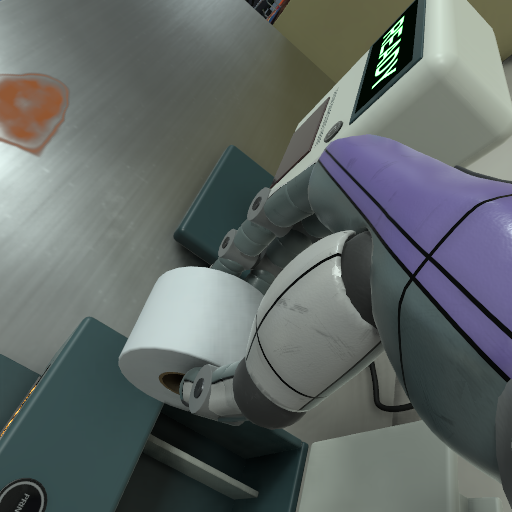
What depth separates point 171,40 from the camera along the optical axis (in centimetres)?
53.8

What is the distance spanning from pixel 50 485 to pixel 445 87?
0.280 m

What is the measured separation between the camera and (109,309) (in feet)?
1.098

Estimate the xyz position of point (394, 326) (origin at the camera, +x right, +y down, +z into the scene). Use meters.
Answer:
(0.024, 0.012, 0.074)

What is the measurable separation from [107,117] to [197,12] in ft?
0.924

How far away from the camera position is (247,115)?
558mm

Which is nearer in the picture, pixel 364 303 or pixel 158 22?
pixel 364 303

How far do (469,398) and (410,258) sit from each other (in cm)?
2.4

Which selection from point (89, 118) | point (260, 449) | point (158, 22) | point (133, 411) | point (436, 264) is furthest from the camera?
point (158, 22)

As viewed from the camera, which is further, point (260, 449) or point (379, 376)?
point (379, 376)

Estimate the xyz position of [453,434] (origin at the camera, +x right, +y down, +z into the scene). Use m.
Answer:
(0.030, 0.027, 0.065)

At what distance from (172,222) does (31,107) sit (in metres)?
0.157

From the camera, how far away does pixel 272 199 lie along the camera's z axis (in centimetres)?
16.5

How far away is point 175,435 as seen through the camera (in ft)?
1.022

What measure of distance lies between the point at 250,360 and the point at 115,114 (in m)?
0.388

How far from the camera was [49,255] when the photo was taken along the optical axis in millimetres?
327

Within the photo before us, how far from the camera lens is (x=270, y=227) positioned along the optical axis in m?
0.175

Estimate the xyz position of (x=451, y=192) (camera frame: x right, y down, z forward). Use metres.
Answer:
(0.035, -0.011, 0.076)

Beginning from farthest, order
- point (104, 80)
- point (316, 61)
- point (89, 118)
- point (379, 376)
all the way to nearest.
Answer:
point (316, 61)
point (379, 376)
point (104, 80)
point (89, 118)

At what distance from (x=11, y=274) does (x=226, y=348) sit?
8.48 inches

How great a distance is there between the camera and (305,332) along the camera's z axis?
9.3cm

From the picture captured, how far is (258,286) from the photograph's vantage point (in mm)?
197

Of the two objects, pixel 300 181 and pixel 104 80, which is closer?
pixel 300 181
